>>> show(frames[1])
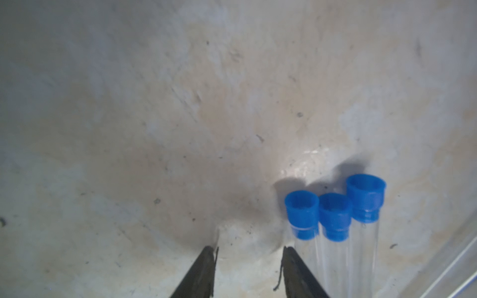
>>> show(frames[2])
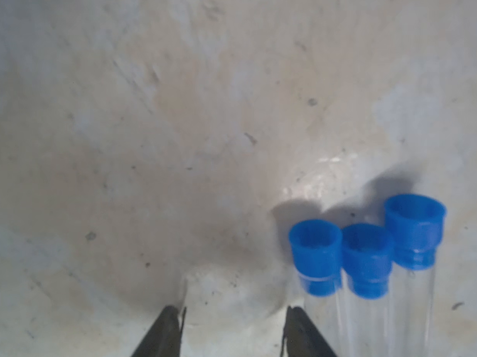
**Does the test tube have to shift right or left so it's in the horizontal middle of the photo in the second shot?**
left

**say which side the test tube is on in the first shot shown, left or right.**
right

